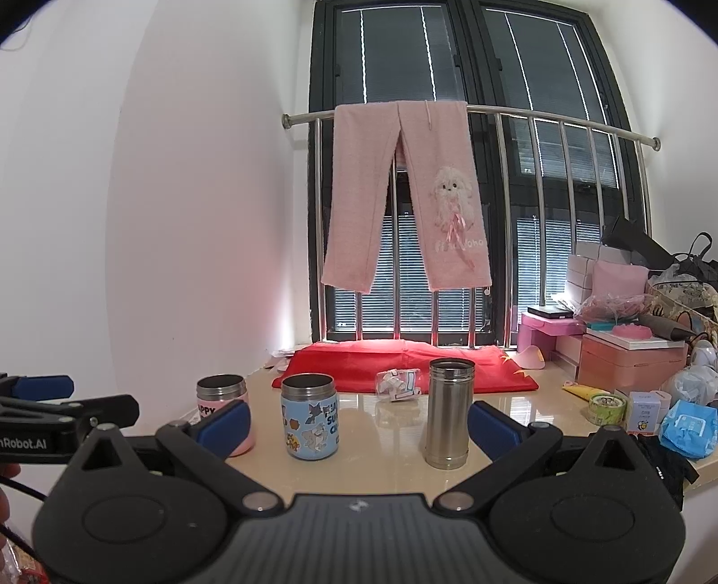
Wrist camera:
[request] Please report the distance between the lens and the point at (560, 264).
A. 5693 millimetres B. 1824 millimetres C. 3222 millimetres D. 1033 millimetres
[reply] D
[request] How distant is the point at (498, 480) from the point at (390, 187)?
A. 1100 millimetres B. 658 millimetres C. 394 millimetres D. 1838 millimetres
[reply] A
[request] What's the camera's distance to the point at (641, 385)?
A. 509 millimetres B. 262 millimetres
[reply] A
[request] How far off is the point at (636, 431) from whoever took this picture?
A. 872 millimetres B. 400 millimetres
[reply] B
